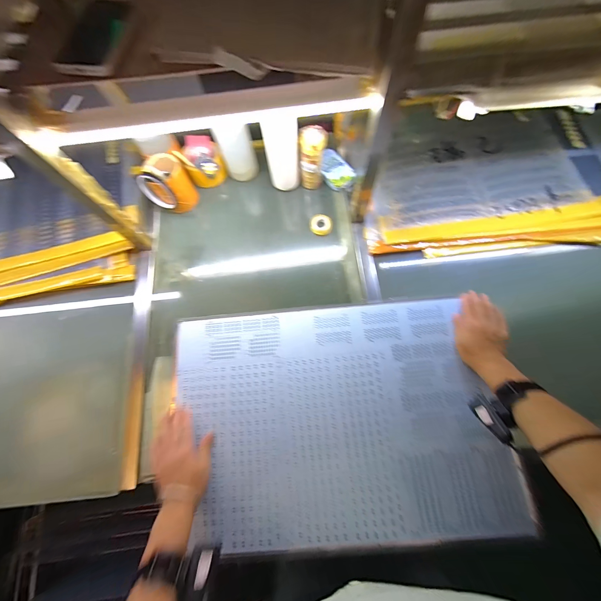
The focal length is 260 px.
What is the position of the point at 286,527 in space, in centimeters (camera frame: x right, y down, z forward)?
(-2.4, 39.2, 45.7)

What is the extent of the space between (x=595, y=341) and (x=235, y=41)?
29.11 inches

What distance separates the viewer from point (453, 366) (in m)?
0.53

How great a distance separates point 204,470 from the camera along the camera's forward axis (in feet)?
1.49

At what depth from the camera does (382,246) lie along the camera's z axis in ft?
1.99

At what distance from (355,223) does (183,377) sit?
508 mm

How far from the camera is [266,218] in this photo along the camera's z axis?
0.74 meters

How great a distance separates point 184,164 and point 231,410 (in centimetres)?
55.1

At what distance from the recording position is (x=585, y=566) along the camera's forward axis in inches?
14.91

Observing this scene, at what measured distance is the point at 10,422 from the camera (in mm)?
593

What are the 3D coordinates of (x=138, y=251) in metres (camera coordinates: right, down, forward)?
(-0.377, -0.115, 0.618)

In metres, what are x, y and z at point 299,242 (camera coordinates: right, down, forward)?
(-0.004, -0.143, 0.652)

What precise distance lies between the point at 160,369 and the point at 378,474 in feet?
1.54

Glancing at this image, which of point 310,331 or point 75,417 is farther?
point 75,417

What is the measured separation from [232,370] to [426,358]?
0.39m

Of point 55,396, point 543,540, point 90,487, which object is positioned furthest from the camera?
point 55,396

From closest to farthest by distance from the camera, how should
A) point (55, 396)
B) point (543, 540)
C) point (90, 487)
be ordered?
point (543, 540), point (90, 487), point (55, 396)

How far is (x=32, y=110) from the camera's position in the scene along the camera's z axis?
383 millimetres

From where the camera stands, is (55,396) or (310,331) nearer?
(310,331)

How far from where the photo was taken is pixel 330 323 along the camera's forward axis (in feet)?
1.85

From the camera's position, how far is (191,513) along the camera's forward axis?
1.337 feet

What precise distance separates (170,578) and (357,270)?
578 millimetres
